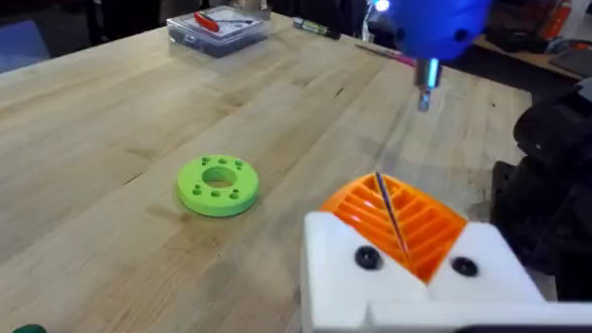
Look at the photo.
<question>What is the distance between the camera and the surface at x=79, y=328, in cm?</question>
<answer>26.8 centimetres</answer>
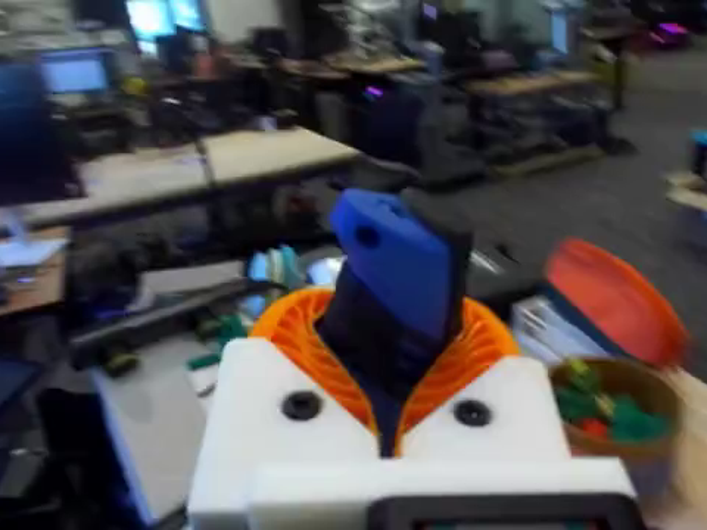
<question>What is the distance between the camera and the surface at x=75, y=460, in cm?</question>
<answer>37.8 centimetres</answer>
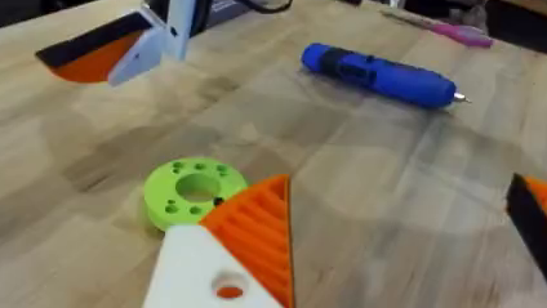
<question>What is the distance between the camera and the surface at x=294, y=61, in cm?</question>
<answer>67.8 centimetres</answer>
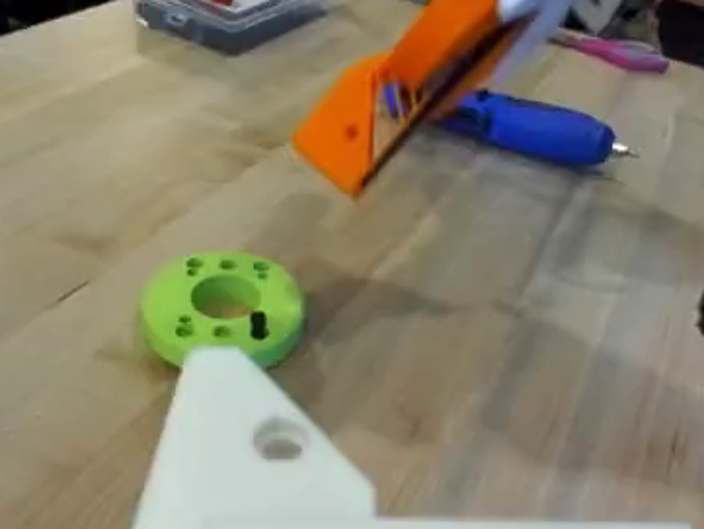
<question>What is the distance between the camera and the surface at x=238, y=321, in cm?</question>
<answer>38.1 centimetres</answer>
